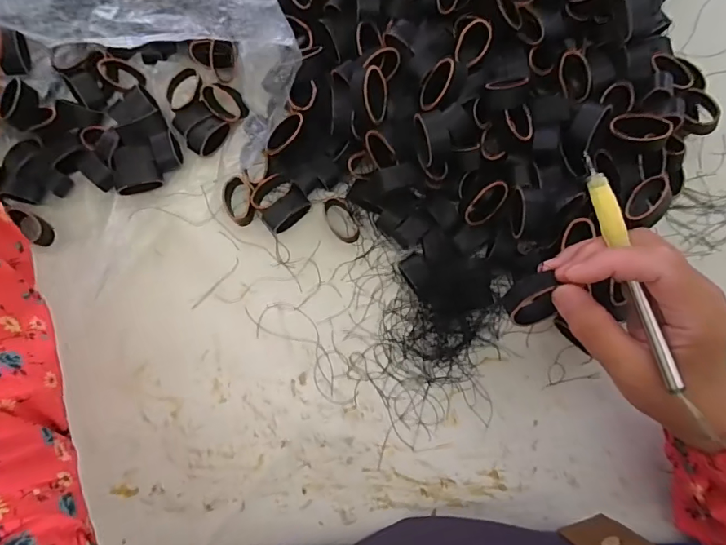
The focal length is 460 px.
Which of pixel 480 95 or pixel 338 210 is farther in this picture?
pixel 338 210

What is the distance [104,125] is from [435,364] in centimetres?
35.9

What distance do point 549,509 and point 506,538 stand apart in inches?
2.57

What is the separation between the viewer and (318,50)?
1.245ft

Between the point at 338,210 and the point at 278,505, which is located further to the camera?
the point at 338,210

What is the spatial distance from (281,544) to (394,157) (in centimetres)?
30.3

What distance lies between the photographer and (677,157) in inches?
14.12

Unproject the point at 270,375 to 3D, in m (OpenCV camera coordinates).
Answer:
(-0.074, 0.082, 0.369)

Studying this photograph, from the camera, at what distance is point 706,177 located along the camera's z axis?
385 millimetres

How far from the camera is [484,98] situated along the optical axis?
0.358 metres

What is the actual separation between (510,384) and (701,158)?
0.820 ft

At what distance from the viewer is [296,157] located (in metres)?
0.388

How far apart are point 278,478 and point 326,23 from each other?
370 mm

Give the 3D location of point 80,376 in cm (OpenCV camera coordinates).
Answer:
(-23.1, 8.5, 37.8)

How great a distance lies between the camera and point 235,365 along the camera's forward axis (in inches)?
14.75

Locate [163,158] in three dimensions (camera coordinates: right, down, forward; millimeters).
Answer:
(-171, -97, 395)

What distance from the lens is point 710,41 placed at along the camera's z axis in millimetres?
414

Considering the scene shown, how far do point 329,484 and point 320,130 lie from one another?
0.282m

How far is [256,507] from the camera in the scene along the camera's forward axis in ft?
1.145

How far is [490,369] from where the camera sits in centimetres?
36.7
